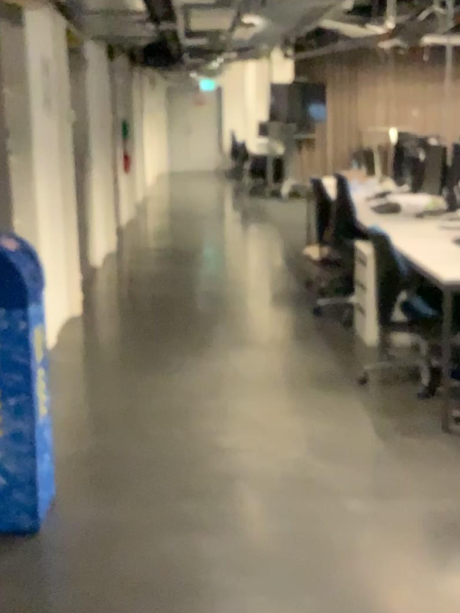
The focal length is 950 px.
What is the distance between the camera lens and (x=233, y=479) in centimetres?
395

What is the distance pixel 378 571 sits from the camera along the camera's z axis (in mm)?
3147

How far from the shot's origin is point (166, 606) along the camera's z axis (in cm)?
293

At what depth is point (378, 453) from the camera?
13.9ft

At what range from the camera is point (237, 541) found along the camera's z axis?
3.38m

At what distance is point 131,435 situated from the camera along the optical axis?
14.7ft

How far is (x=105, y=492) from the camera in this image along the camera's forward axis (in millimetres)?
3819

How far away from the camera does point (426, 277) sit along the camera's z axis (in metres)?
4.83
